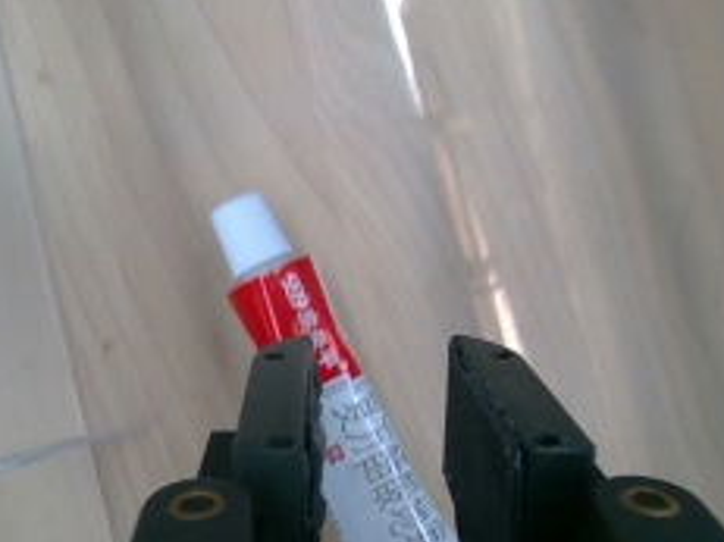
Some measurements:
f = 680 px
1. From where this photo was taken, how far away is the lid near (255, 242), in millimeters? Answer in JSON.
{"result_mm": 151}
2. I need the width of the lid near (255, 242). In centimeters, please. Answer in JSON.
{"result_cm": 1.3}
